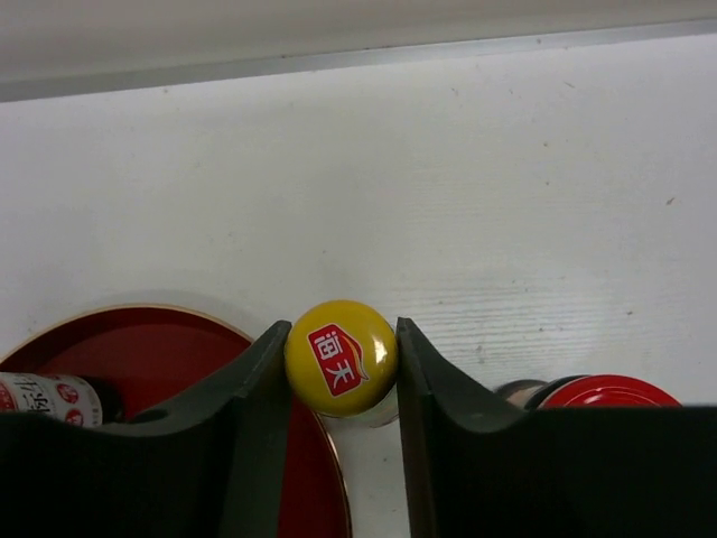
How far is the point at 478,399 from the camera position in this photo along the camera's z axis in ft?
0.263

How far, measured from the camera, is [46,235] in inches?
14.13

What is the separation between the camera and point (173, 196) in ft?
1.169

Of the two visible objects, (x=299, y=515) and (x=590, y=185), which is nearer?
(x=299, y=515)

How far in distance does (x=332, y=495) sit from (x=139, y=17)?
395 mm

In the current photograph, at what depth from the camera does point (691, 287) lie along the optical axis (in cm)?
29.9

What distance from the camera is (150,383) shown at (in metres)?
0.315

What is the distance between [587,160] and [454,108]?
110 mm

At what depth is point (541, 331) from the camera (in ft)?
0.989

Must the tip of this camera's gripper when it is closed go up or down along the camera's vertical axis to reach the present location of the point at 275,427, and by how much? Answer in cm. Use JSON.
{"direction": "down", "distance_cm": 1.8}

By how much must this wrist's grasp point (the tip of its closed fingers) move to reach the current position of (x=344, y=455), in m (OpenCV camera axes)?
(-0.006, 0.103, 0.144)

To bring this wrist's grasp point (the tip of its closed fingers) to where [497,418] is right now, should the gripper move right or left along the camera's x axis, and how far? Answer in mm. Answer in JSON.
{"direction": "right", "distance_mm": 26}

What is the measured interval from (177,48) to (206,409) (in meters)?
0.404

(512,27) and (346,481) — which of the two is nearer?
(346,481)

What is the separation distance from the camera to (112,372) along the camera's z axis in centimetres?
32.0

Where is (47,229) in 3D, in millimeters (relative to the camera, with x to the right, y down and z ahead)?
(-259, -36, 361)

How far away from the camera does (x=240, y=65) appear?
0.390 m

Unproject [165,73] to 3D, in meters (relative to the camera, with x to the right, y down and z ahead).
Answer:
(-0.175, -0.179, 0.392)

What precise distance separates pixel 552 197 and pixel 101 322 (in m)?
0.343

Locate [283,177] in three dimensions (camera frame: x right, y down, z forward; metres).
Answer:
(-0.061, -0.076, 0.351)

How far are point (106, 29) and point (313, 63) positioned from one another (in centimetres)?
17.5

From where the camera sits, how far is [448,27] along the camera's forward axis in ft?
1.194

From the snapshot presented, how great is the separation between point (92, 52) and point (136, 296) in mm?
234

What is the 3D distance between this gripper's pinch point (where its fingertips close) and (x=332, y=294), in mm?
174

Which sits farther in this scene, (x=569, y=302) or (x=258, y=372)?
(x=569, y=302)

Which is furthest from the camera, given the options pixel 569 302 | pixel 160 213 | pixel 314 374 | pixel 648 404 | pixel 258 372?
pixel 160 213

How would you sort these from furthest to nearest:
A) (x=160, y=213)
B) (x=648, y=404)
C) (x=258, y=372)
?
(x=160, y=213), (x=648, y=404), (x=258, y=372)
